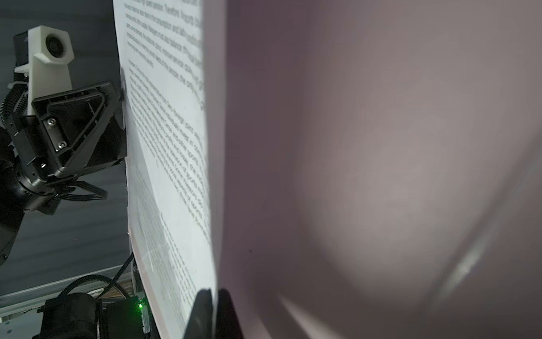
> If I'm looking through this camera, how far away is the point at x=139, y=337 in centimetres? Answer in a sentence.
I'd estimate 38.5 centimeters.
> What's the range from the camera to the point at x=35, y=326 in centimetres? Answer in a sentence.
The depth is 31.6 centimeters.
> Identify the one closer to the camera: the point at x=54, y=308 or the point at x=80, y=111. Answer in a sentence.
The nearer one is the point at x=80, y=111.
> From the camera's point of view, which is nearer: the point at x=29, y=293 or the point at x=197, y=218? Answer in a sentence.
I'd say the point at x=197, y=218.
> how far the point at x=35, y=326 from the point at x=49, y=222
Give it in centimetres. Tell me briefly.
Roughly 32.0 centimeters.
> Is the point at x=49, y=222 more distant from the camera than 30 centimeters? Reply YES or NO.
YES
